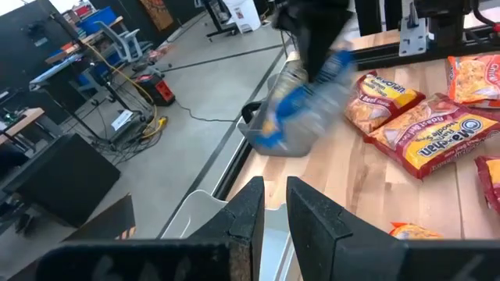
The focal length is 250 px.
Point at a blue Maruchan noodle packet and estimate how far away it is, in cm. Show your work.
Location: (309, 102)
Edge pixels: (296, 87), (325, 129)
Span in pixels = sqrt((325 - 296)^2 + (129 - 87)^2) = 51 px
True span: about 5.9 cm
Distance = focal length * true span / span in pixels = 250 * 5.9 / 51 = 28.9 cm
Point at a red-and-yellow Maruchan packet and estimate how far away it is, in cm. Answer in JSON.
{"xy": [438, 131], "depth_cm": 36.8}
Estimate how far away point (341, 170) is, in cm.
42.6
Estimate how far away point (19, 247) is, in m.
2.267
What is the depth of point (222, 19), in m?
4.362
